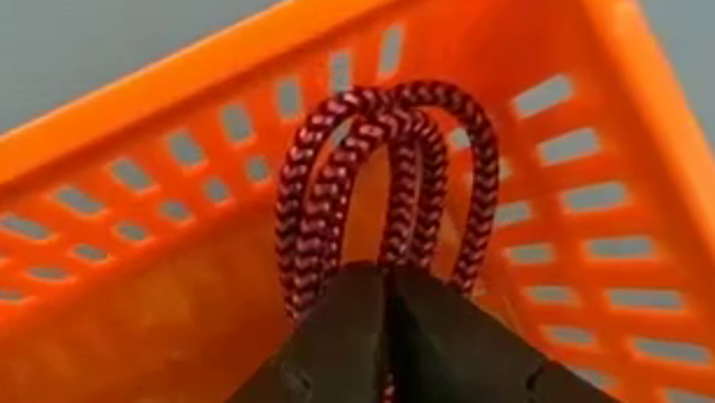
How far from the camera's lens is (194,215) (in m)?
0.11

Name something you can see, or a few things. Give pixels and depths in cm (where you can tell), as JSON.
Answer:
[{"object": "red cable", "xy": [399, 192]}, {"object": "basket", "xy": [33, 317], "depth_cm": 11.6}]

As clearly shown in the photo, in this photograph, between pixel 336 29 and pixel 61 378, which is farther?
pixel 61 378

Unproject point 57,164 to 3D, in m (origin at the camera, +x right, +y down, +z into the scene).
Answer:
(-0.029, -0.004, 0.071)

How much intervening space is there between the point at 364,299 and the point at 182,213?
35 mm

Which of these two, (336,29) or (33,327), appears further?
(33,327)

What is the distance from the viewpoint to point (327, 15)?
0.07 metres

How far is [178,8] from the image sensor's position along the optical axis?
11.9 cm

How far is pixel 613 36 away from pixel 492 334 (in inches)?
1.29

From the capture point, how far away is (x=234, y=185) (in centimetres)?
10.9

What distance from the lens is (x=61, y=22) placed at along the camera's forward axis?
11.8 cm

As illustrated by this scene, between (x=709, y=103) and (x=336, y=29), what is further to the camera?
(x=709, y=103)

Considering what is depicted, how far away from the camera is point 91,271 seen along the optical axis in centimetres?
11.4

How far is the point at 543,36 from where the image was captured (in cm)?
8.3

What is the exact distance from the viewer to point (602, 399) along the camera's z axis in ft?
0.23

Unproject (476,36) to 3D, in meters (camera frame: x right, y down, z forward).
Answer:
(0.014, -0.020, 0.090)
